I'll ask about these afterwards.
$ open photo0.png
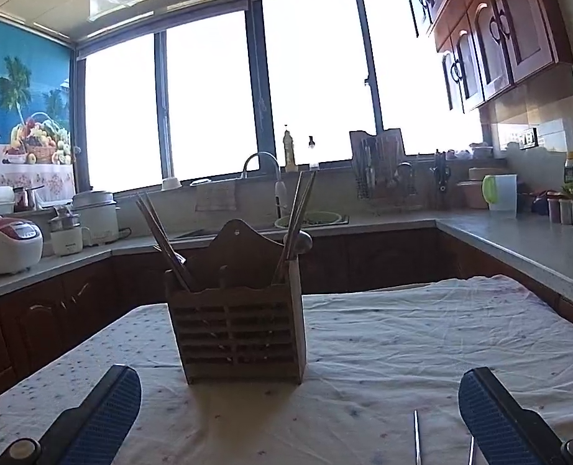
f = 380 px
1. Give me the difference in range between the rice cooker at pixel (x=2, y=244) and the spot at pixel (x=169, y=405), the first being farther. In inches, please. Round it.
roughly 30 in
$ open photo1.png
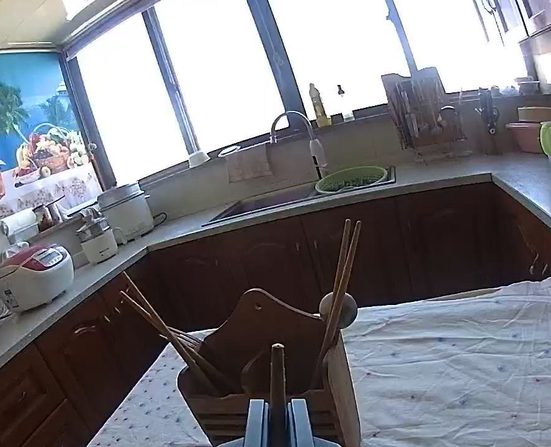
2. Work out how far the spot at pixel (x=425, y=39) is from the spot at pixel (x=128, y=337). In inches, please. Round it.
roughly 79 in
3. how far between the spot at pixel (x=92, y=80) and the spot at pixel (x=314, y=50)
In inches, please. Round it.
roughly 59 in
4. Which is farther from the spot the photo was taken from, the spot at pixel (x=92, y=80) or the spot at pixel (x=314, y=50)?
the spot at pixel (x=92, y=80)
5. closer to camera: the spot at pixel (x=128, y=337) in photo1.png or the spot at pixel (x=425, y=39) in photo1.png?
the spot at pixel (x=128, y=337) in photo1.png
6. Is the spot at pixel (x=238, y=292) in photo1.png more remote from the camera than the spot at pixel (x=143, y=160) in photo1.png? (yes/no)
no
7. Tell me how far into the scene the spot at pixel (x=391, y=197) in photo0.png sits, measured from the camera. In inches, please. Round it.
roughly 71 in
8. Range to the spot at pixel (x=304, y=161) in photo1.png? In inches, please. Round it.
roughly 75 in
